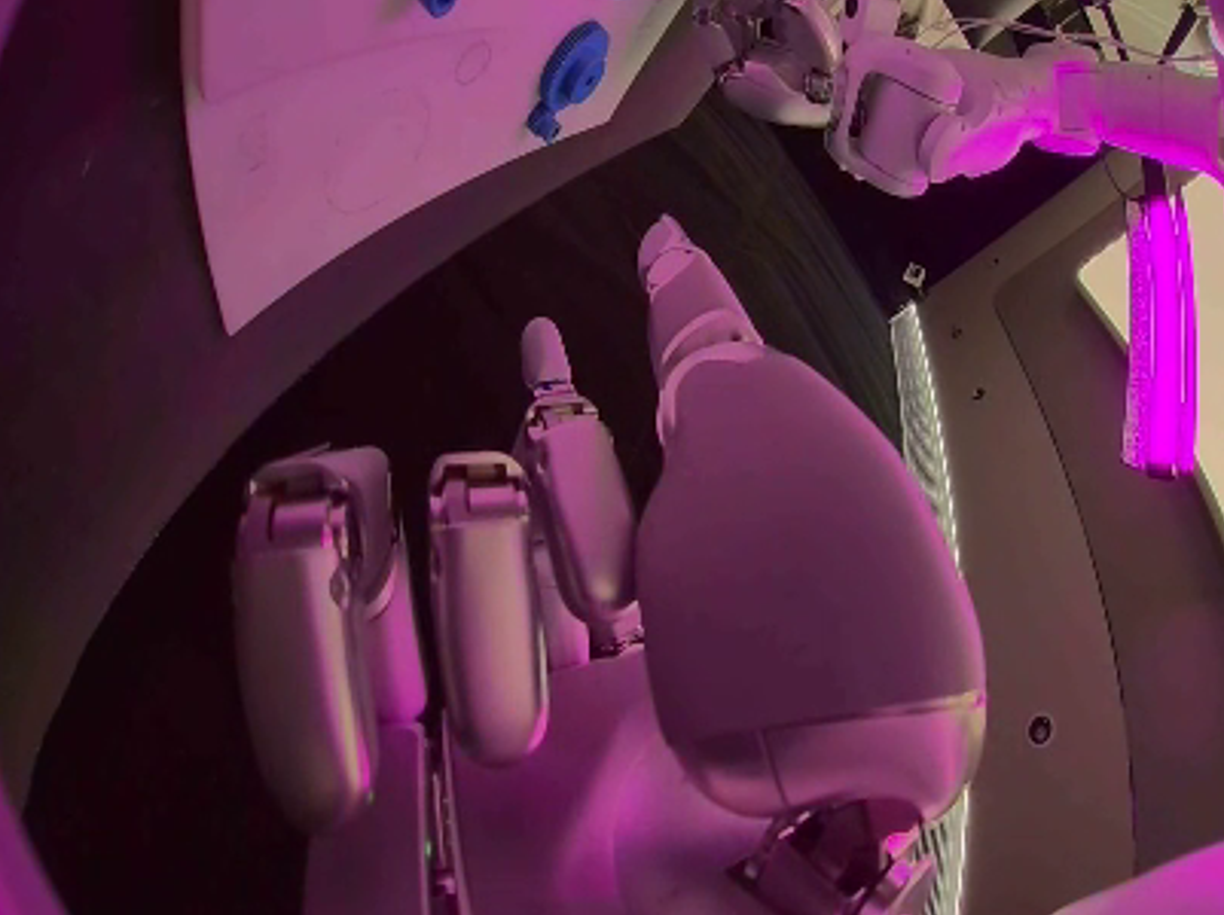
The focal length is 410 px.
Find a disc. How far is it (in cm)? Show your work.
Pixel: (572, 71)
Opposite edges: (550, 106), (602, 27)
Apparent span = √((602 − 550)² + (106 − 27)²) = 95 px
Physical span ≈ 5.8 cm
Depth = focal length × physical span ÷ apparent span = 410 × 5.8 ÷ 95 = 25.0 cm
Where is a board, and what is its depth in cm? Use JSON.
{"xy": [328, 138], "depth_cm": 12.5}
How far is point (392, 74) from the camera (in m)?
0.133
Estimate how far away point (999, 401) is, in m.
1.410
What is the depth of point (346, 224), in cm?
17.2
